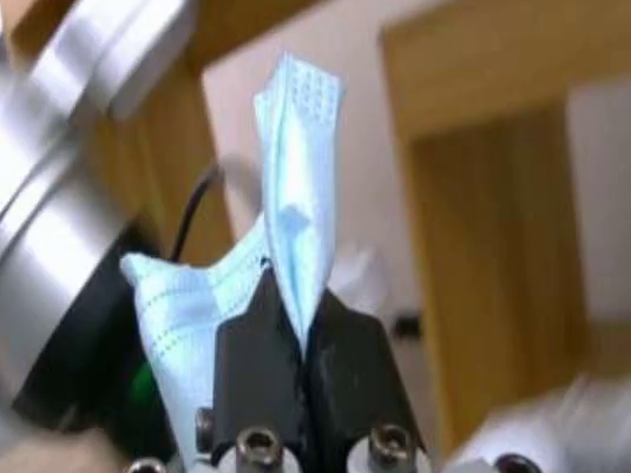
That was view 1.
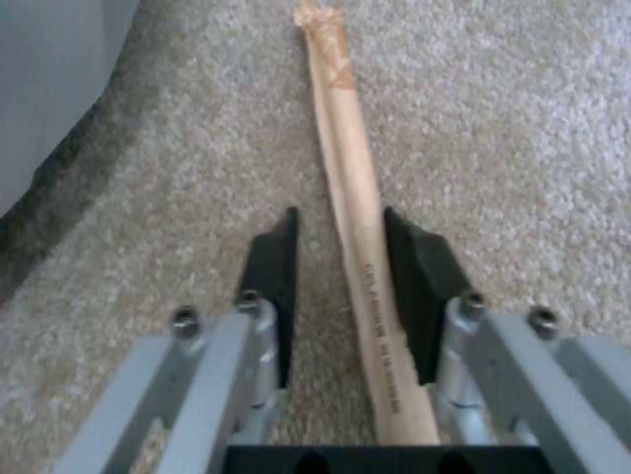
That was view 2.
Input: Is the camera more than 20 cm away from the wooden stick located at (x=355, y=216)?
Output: No
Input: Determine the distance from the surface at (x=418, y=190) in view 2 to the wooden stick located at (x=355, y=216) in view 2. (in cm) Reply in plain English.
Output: I get 4.8 cm.
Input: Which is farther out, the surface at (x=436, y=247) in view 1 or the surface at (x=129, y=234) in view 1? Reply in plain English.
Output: My answer is the surface at (x=436, y=247) in view 1.
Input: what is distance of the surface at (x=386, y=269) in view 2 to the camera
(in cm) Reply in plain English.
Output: Depth: 12.4 cm.
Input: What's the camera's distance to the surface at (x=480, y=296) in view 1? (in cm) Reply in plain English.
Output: 66.9 cm.
